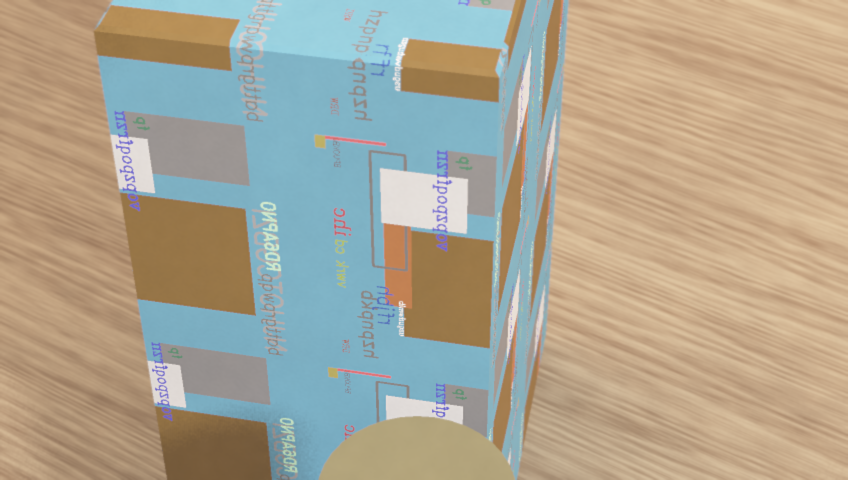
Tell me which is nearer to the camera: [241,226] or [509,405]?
[241,226]

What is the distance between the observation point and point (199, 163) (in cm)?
27.9

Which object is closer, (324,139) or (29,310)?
(324,139)

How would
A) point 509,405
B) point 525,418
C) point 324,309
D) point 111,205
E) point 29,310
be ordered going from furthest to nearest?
point 111,205 > point 29,310 > point 525,418 > point 509,405 > point 324,309

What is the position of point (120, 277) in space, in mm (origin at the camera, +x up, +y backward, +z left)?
(-11, -459, 85)

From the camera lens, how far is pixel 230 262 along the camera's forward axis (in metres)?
0.294

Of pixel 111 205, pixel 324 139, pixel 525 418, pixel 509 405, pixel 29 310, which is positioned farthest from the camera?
pixel 111 205

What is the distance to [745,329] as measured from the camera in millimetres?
444

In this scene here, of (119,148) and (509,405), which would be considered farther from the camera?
(509,405)

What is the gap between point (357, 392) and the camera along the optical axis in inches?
12.21

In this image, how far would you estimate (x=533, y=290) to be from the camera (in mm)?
378

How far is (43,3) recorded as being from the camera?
1.845ft

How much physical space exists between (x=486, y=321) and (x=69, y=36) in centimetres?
29.9

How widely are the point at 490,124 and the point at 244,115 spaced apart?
0.041 metres

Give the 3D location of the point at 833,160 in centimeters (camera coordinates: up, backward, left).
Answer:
(2.4, -49.8, -12.5)

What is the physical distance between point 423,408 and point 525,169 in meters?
0.051

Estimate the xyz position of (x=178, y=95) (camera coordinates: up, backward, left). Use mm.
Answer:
(24, -270, 41)

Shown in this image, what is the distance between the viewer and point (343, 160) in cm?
27.3

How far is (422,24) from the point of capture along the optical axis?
26.5 cm

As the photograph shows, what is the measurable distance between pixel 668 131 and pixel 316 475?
0.220m

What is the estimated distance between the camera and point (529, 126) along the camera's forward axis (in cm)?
31.5
